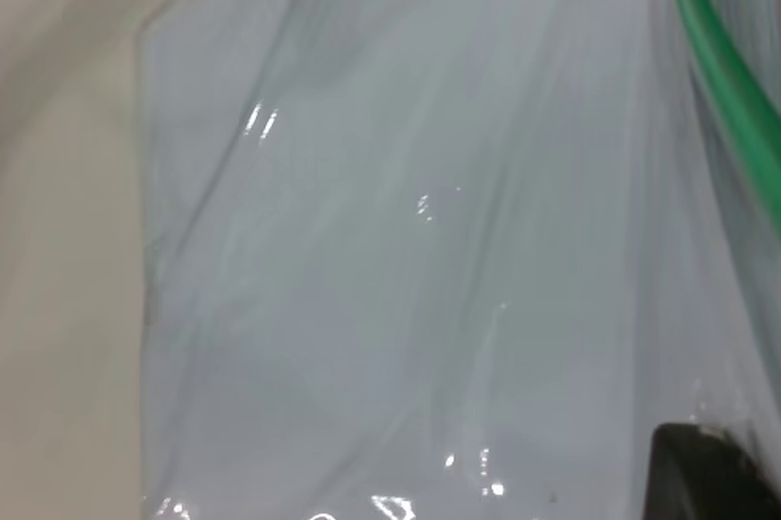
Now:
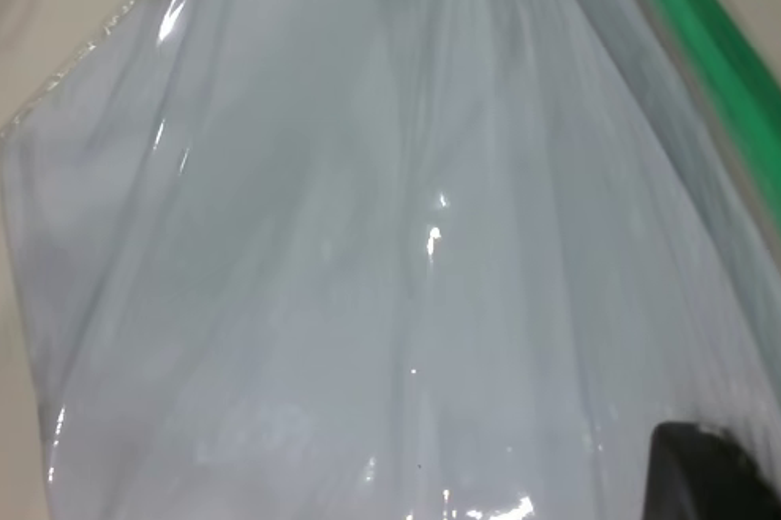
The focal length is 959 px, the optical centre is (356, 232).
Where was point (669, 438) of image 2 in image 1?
on the gripper
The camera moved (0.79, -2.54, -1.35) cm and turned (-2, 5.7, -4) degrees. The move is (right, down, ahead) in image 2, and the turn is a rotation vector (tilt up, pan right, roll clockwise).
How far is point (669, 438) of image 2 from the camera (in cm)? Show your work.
Same point in image 1: it moves with the camera, so can't triangulate
Depth by eye ≈ 12.0 cm
